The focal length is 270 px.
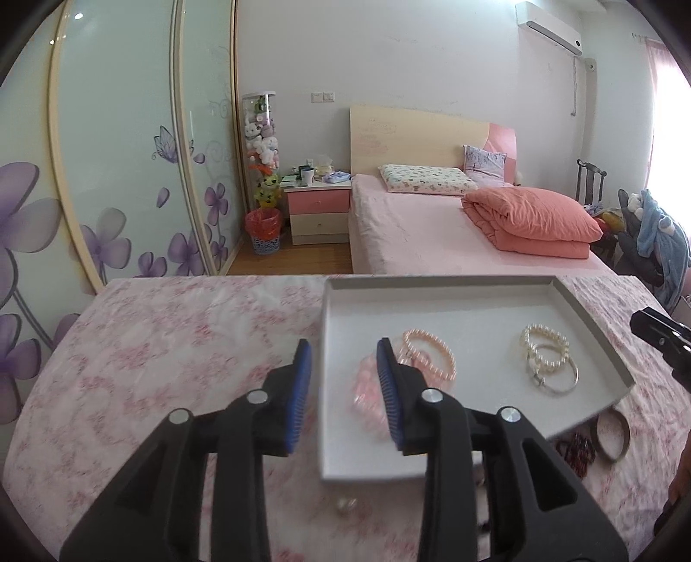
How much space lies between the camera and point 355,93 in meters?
1.636

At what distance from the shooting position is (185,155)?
1065mm

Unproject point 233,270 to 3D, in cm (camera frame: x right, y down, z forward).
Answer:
(-76.0, -8.2, 170.8)

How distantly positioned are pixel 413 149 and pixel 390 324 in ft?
6.396

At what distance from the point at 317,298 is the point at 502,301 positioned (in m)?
0.233

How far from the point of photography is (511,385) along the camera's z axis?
0.653 feet

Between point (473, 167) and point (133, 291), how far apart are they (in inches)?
86.39

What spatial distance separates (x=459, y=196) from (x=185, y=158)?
67.00 inches

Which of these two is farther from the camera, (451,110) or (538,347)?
(451,110)

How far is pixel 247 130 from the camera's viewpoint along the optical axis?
1579 mm

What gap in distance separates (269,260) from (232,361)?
1.642 m

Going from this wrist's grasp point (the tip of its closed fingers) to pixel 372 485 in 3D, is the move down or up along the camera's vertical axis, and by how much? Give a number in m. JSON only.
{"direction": "down", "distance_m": 0.105}

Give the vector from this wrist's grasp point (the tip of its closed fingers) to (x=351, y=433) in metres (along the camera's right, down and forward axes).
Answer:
(0.006, 0.078, 0.045)

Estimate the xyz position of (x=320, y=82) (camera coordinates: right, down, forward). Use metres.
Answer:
(-0.182, -1.498, 1.574)

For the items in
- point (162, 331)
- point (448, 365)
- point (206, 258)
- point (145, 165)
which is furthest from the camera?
point (206, 258)

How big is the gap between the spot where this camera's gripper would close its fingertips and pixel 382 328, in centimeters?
14.4

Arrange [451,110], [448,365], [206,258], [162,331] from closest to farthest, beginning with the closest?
[448,365] < [162,331] < [206,258] < [451,110]

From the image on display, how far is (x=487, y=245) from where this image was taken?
42.43 inches

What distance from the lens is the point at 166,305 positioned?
0.299 meters

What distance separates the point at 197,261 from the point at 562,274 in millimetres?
1857

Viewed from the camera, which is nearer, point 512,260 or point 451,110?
point 512,260

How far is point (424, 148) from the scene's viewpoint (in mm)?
1822

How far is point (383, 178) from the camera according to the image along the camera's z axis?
173.6 cm

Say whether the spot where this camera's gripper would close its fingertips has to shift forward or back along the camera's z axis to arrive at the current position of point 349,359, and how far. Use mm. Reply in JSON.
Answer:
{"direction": "forward", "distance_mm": 107}

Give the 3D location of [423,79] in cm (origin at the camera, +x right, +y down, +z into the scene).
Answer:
(61.6, -158.2, 155.7)

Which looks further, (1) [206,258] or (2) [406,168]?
(2) [406,168]

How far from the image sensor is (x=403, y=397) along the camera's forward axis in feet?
0.259
